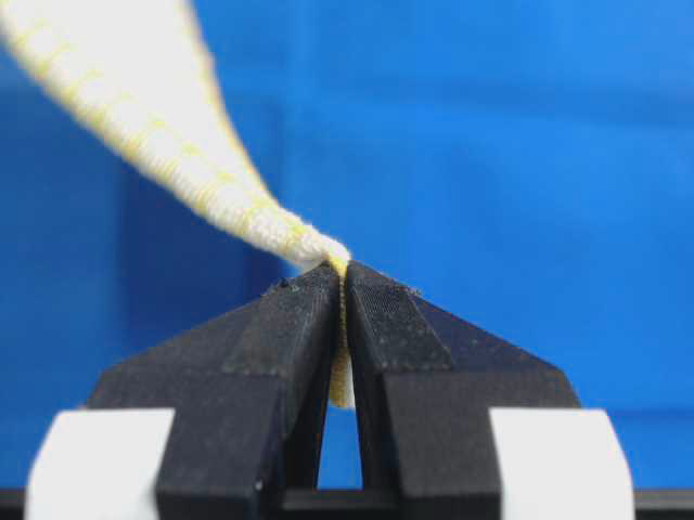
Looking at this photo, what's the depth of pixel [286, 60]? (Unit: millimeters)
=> 353 millimetres.
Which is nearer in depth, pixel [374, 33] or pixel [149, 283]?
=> Pixel [149, 283].
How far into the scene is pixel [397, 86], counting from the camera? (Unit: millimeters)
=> 357 millimetres.
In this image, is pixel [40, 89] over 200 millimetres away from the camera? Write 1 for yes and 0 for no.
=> 1
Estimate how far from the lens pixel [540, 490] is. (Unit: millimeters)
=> 70 millimetres.
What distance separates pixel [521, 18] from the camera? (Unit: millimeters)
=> 380 millimetres.
